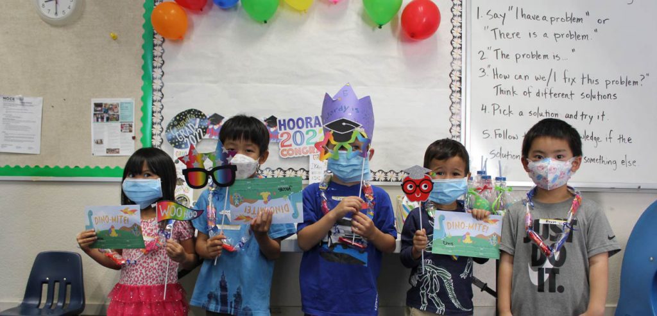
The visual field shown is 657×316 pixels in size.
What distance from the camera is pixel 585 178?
2.73 m

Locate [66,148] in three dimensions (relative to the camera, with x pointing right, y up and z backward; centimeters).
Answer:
(-171, 6, -265)

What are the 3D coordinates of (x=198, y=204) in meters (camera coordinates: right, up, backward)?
(-0.61, -0.22, -1.91)

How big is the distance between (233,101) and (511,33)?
6.30 feet

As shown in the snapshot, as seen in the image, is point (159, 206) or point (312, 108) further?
point (312, 108)

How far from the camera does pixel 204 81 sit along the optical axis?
2.64 meters

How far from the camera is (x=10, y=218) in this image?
8.70 feet

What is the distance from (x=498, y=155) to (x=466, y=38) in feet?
2.67

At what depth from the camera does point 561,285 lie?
1649 millimetres

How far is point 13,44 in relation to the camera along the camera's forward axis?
106 inches

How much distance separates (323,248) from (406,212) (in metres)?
0.82

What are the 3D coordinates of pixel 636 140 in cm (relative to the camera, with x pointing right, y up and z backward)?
(210, 12, -277)

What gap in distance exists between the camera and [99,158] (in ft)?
8.64

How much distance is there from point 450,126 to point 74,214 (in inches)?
98.9

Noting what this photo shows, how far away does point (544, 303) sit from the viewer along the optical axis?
1.65 m

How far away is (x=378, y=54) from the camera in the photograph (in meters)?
2.68

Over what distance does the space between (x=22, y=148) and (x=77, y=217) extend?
581 mm

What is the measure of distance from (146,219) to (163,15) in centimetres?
131

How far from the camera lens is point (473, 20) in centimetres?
274

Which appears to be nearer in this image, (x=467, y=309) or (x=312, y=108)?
(x=467, y=309)
